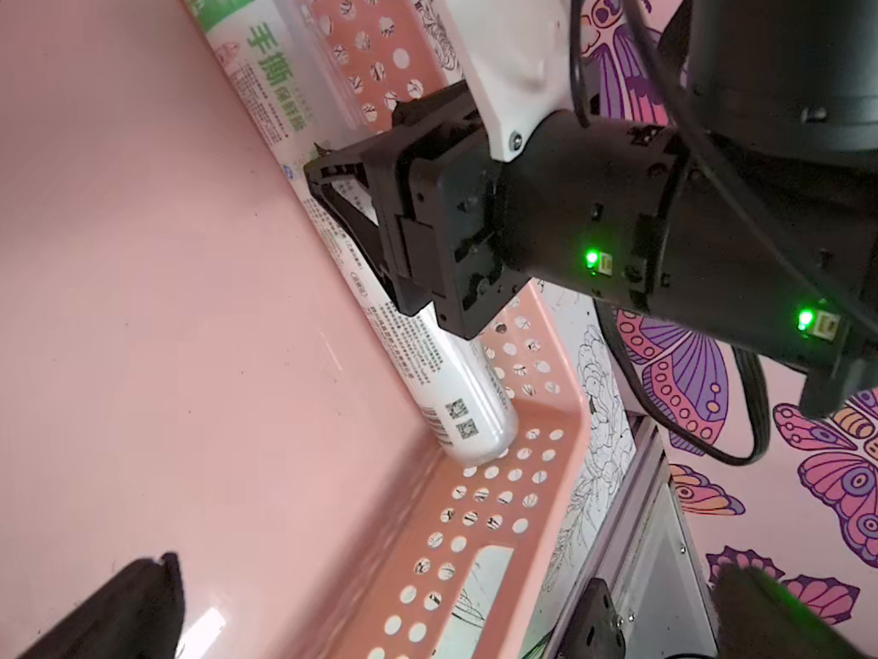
What direction, left or right, puts the gripper in line with the shallow pink perforated plastic basket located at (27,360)?
left

Measured only along the gripper's pointing direction, how far away from the fingertips is the shallow pink perforated plastic basket? Answer in m. Number only.
0.094

